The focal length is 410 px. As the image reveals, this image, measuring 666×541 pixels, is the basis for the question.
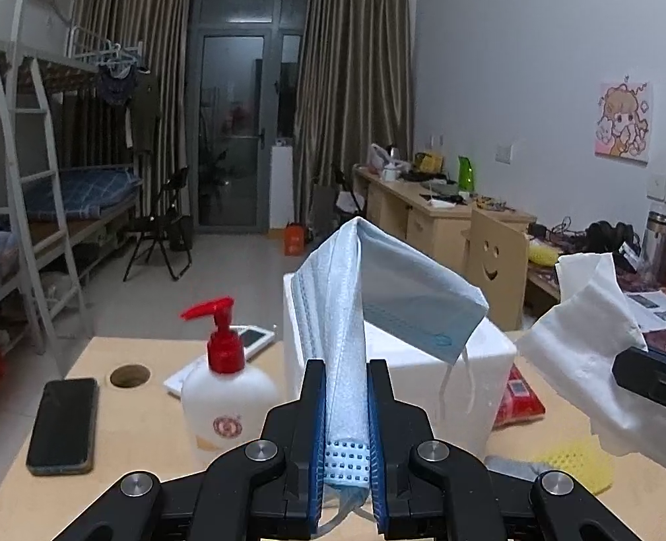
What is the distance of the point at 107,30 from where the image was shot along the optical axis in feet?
9.432

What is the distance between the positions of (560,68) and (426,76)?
6.007ft

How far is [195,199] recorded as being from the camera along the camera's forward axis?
3688 millimetres

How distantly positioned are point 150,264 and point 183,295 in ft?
2.266

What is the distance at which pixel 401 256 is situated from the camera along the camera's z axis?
0.148 metres

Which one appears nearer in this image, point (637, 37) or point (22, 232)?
point (637, 37)

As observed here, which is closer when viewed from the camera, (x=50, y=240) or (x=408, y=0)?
(x=50, y=240)

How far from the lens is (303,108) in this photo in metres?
3.422

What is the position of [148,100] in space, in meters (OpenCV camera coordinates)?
(-1.560, -1.418, 2.949)

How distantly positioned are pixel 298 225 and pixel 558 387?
3202 millimetres

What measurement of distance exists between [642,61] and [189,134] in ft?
11.483

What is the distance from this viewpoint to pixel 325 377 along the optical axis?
0.352 ft

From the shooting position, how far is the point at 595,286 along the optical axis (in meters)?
0.148

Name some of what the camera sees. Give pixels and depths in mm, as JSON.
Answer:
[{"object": "tissue", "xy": [599, 349], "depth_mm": 150}, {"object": "white foam box", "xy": [413, 381], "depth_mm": 282}, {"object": "translucent plastic pump bottle", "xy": [226, 395], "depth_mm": 273}, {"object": "pale blue face mask", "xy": [375, 289], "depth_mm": 156}, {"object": "flat dark phone", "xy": [63, 425], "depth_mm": 355}]

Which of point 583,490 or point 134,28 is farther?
point 134,28

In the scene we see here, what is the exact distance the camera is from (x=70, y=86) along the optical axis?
246.8 cm

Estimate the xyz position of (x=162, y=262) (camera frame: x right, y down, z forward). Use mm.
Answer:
(-1333, -62, 2989)

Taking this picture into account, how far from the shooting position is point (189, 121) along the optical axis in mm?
3409
